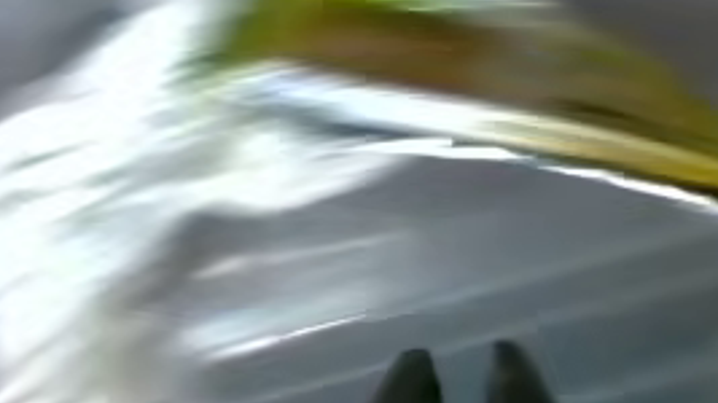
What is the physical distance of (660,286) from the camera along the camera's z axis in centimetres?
21.7

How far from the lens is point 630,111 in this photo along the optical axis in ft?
0.589

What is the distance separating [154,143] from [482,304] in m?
0.089

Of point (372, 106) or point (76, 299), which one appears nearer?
point (372, 106)

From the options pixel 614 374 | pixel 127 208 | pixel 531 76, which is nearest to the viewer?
pixel 531 76

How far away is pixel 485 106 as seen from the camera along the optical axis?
0.582ft

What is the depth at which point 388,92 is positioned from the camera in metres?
0.180

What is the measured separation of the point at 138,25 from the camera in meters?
0.199

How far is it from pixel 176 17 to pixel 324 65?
0.037 m

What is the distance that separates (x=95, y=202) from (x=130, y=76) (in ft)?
0.095

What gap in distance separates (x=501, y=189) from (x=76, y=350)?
0.104 meters

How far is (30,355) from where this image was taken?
0.204 metres

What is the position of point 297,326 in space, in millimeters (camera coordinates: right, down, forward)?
(-15, 31, 228)

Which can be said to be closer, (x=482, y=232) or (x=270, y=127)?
(x=270, y=127)

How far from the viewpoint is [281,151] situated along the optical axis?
0.199m

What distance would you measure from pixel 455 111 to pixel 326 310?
7.1 cm

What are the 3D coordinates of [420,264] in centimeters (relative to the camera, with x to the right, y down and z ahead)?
(1.6, 1.5, 22.1)

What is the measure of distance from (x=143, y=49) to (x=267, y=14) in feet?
0.095

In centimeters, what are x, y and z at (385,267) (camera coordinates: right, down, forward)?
(0.7, 1.6, 22.1)

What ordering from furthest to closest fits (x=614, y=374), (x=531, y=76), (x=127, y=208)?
(x=614, y=374) > (x=127, y=208) > (x=531, y=76)

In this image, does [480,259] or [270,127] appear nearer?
[270,127]

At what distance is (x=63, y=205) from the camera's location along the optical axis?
0.655 ft

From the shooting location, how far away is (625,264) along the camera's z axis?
217 mm
